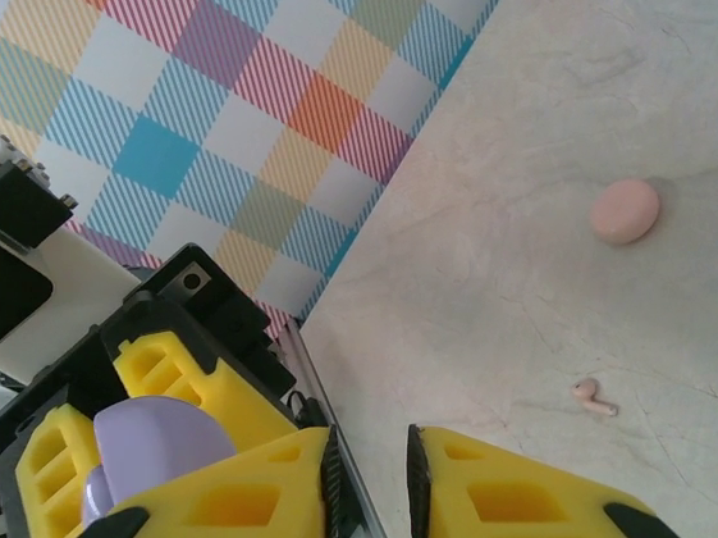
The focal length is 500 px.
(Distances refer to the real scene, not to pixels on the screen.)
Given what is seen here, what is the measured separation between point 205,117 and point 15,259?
59.4 centimetres

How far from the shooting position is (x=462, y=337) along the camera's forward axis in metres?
0.469

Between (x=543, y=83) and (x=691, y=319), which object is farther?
(x=543, y=83)

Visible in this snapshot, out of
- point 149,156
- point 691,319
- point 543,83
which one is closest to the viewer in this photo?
point 691,319

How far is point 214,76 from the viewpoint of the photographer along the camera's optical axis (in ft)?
2.215

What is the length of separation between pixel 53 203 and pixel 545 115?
46.9cm

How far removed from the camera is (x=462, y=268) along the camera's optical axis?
513mm

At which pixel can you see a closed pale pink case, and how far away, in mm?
(625, 210), 355 mm

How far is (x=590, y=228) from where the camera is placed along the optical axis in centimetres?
39.7

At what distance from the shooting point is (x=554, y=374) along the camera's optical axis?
368mm

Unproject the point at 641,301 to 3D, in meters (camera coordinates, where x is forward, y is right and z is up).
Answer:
(0.336, 0.191, -0.022)

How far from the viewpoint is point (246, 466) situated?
0.074m

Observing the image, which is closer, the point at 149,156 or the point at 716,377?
the point at 716,377

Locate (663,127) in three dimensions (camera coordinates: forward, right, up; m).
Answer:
(0.378, 0.233, 0.108)

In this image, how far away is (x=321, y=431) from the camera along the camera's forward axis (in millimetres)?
86

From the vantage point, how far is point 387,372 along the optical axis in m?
0.545

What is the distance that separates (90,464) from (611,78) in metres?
0.490

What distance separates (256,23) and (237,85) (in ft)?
0.276
